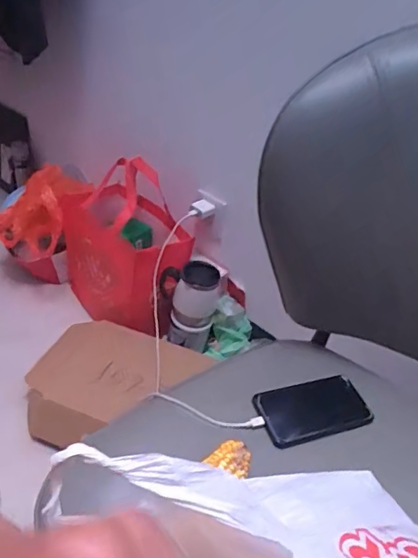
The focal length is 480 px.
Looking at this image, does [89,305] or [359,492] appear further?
[89,305]

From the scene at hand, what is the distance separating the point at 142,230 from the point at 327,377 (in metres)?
0.71

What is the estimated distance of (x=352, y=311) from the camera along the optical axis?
2.081 ft

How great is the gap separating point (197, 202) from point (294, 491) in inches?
32.50

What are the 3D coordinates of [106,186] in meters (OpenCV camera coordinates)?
(-0.249, -0.223, 1.170)

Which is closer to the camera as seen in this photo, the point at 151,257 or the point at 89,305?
the point at 151,257

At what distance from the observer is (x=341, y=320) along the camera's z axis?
0.65 m

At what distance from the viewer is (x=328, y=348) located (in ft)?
2.29

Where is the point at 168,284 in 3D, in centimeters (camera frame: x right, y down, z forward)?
(-9.3, 1.3, 110.6)

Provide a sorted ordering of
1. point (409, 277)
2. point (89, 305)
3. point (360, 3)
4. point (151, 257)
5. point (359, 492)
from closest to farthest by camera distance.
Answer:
point (359, 492)
point (409, 277)
point (360, 3)
point (151, 257)
point (89, 305)

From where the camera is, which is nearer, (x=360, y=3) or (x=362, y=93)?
(x=362, y=93)

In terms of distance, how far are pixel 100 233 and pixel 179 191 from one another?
0.687 feet

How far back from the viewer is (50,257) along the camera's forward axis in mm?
1260

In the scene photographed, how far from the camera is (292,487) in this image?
37.9 centimetres

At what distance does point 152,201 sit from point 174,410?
0.71 m

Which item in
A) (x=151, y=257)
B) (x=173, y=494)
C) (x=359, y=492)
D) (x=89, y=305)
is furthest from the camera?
(x=89, y=305)

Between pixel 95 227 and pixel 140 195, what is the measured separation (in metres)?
0.13

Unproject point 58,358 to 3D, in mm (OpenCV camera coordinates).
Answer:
(-352, 187, 1107)

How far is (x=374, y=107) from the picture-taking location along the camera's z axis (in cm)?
50.3

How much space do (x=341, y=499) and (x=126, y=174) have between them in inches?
35.39

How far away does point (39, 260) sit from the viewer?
1.27 m

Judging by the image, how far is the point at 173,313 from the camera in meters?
1.14

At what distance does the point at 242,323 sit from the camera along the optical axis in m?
1.17
